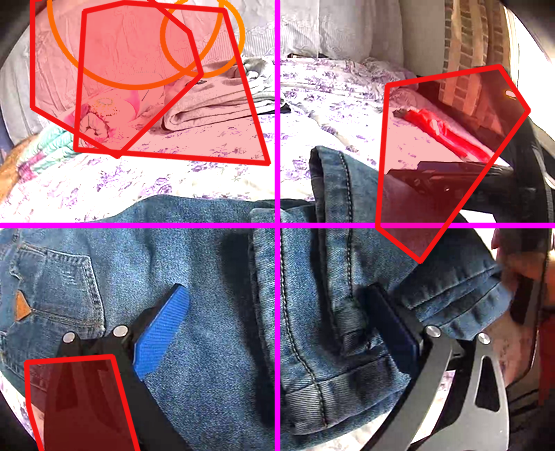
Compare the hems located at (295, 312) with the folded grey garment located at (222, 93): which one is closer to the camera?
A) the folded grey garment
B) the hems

B

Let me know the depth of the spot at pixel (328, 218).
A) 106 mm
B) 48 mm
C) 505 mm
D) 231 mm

A

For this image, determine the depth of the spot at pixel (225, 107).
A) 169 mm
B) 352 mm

B

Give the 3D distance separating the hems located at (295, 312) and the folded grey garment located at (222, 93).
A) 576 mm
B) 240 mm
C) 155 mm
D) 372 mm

D

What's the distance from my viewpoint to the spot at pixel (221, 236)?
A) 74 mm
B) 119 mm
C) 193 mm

B

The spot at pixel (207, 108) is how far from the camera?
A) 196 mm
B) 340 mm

B

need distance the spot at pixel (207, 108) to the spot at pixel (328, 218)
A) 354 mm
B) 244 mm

A

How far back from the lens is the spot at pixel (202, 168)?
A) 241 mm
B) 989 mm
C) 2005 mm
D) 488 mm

A

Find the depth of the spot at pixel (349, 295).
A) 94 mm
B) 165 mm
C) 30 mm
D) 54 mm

A

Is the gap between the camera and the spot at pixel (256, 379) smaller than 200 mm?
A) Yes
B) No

A

